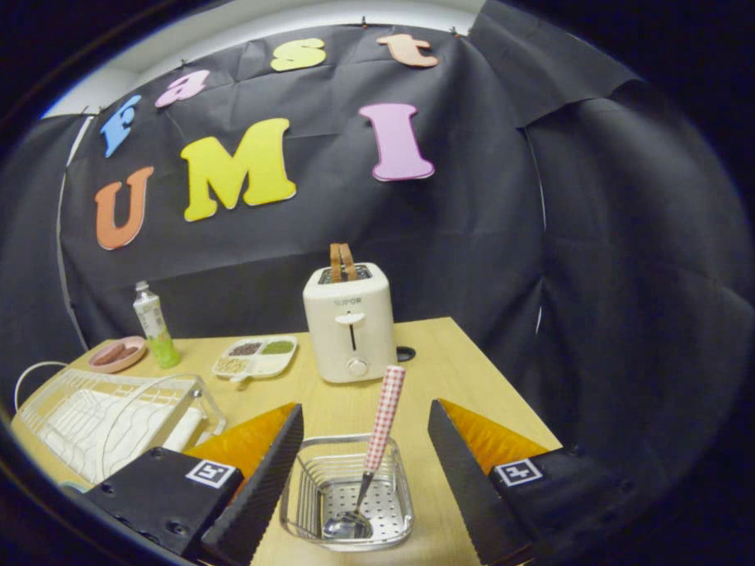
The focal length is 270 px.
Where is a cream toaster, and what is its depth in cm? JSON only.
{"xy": [347, 304], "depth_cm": 34.4}
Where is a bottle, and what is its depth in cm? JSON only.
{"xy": [146, 306], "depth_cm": 39.1}
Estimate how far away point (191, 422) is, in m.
0.264
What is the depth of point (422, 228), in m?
0.652
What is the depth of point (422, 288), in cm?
69.4
